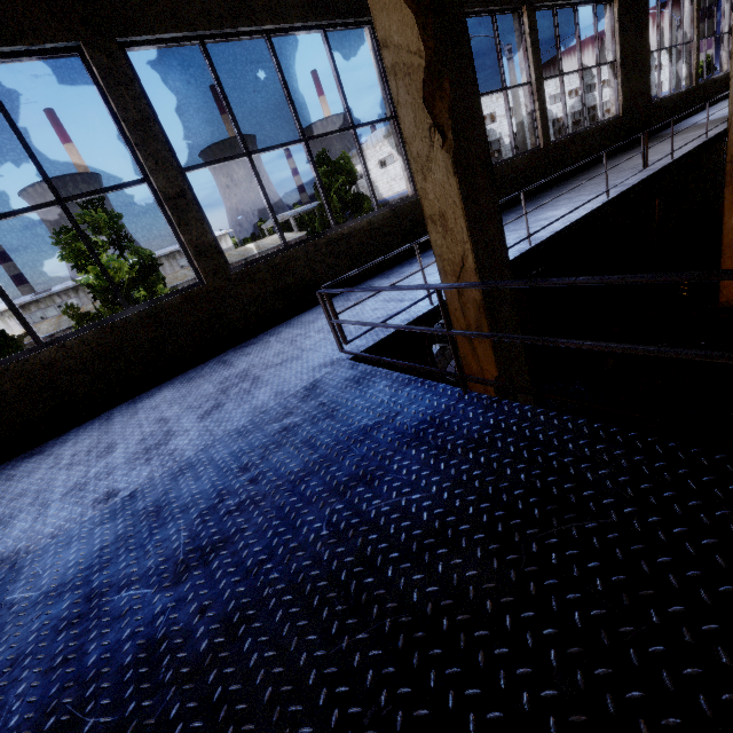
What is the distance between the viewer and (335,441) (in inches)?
85.1

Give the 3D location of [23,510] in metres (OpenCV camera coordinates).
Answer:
(-2.58, 1.08, 2.75)

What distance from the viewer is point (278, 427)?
2.55 metres

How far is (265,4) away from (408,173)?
2994 millimetres

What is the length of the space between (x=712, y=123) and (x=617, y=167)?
4090 mm

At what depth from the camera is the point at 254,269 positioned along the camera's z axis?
5145 mm

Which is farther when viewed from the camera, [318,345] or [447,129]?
[318,345]

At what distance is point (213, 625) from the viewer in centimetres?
134

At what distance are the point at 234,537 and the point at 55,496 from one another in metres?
2.04

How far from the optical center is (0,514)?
2.82 meters

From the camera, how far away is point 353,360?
3309 millimetres

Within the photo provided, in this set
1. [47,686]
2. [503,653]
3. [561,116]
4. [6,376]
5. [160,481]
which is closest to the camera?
[503,653]

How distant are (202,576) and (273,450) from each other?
2.72 ft

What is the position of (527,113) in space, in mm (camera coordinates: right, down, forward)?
(3674, -5766, 8367)

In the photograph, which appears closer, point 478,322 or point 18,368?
point 478,322

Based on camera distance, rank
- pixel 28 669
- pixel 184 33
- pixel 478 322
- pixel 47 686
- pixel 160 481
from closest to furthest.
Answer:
pixel 47 686 → pixel 28 669 → pixel 160 481 → pixel 478 322 → pixel 184 33

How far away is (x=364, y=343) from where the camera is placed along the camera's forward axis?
350cm

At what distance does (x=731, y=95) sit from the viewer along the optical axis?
24.5 feet

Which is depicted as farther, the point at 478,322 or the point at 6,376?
the point at 6,376

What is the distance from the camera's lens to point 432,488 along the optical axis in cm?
158

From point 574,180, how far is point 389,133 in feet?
126

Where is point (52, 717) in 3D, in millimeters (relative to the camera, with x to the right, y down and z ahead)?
(-1065, 1189, 1241)

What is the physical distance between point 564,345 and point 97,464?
11.6 feet
